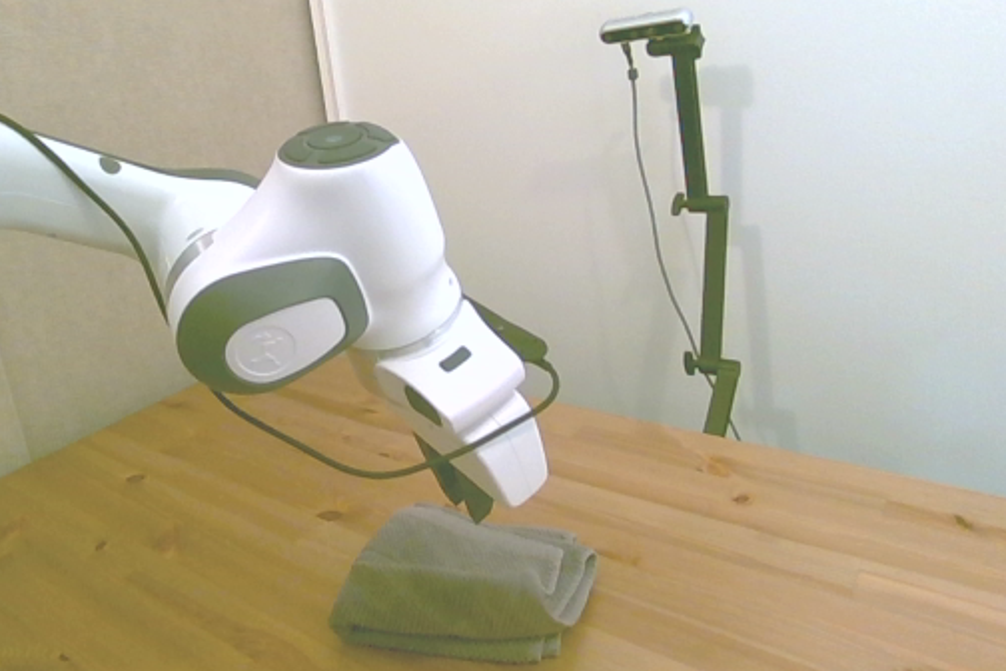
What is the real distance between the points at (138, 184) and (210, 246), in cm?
9.0
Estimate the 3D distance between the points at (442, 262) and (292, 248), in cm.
10.1
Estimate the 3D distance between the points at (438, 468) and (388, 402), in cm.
6.9
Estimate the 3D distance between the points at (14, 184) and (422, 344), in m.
0.259
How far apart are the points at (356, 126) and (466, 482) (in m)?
0.283
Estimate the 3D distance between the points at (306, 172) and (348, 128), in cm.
4.6
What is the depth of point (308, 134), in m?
0.461
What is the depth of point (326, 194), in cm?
43.4
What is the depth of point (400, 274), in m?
0.464
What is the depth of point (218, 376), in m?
0.445
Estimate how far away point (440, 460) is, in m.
0.614
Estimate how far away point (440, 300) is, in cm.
49.3
